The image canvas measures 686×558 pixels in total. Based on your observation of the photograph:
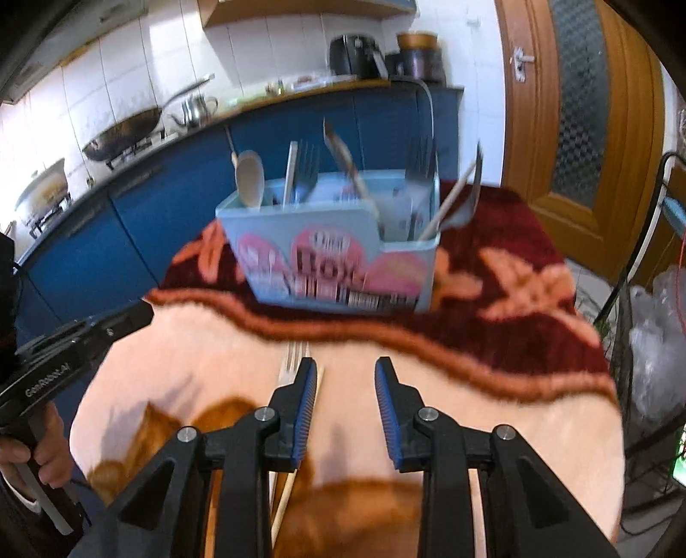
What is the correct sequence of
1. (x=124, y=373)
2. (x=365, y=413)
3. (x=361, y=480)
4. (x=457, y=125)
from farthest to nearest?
(x=457, y=125), (x=124, y=373), (x=365, y=413), (x=361, y=480)

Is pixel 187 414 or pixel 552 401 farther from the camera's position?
pixel 187 414

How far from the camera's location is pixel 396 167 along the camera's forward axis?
41.49 inches

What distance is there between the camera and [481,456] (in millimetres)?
63

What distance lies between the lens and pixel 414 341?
209 millimetres

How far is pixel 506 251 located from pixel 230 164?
0.722m

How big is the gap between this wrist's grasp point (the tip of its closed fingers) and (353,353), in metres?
0.082

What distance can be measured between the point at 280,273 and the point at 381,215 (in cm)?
10.7

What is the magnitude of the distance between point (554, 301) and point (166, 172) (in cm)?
84.3

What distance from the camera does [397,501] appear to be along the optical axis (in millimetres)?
125

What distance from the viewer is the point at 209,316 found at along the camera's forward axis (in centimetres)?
26.7

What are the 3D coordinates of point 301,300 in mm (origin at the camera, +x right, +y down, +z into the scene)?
(-41, 2, 252)

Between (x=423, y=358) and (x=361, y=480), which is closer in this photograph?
(x=361, y=480)

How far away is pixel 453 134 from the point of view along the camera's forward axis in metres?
1.166

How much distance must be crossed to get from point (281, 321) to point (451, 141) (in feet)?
4.785

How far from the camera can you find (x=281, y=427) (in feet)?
0.251

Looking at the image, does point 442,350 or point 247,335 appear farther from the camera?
point 247,335

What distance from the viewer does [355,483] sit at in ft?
0.455

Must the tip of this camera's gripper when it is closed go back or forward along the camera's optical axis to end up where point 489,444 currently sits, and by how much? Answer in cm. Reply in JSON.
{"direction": "back", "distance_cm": 6.4}

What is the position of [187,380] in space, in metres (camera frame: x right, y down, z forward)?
(-0.151, 0.079, 0.212)

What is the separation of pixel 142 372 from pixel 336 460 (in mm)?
234

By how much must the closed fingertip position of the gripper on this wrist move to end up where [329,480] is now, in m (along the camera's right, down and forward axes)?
(-0.010, 0.083, 0.013)

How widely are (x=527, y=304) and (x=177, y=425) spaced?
1.187 ft

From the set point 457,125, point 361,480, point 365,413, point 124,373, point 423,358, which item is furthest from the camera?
point 457,125

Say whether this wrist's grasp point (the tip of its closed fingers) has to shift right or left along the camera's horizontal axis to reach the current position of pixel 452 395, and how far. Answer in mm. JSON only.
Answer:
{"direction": "right", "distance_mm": 78}

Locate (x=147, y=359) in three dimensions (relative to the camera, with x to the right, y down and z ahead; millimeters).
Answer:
(-226, 71, 236)

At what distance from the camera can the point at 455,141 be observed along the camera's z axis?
3.963 feet
